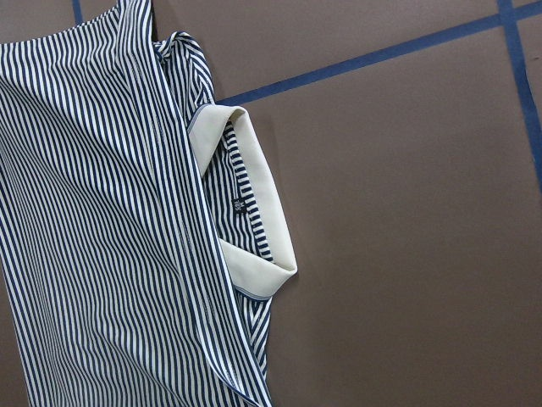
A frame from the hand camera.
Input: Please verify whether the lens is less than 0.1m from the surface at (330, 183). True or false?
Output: False.
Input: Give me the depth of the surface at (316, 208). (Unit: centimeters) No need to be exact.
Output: 35cm.
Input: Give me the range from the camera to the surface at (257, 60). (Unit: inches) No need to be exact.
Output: 14in.
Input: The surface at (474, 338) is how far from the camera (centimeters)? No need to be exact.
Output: 31cm.
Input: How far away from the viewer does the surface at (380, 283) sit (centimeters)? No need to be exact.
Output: 33cm.
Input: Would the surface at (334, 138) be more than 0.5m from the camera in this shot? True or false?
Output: False.
